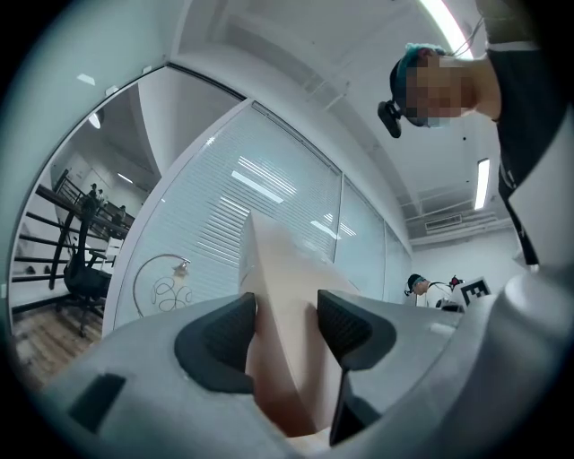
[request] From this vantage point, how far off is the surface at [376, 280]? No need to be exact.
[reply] 1.33 metres
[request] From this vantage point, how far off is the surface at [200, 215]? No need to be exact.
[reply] 0.57 metres
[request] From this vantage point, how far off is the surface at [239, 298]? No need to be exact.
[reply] 0.08 metres
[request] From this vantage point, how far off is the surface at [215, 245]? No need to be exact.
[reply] 0.58 metres
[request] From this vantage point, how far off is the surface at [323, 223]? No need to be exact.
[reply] 1.02 metres
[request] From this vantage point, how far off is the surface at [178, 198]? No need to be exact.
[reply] 0.51 metres
